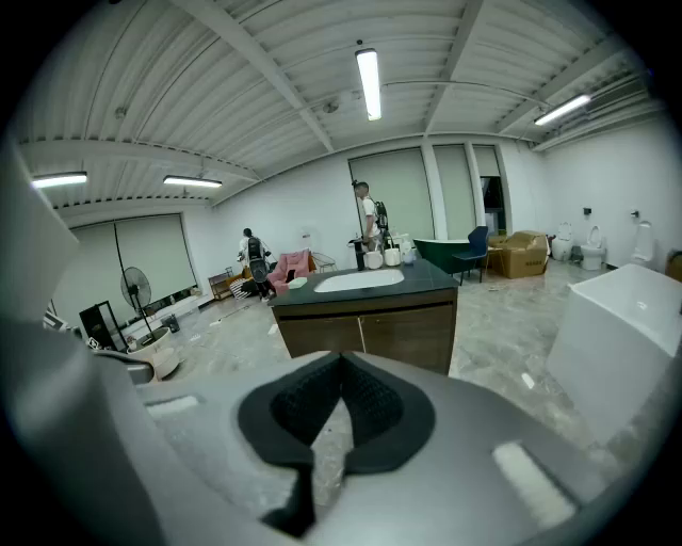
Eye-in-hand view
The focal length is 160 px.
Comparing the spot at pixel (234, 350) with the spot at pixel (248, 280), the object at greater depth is the spot at pixel (248, 280).
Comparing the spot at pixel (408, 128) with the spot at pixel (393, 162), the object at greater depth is the spot at pixel (393, 162).
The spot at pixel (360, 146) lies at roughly 289 centimetres from the camera.
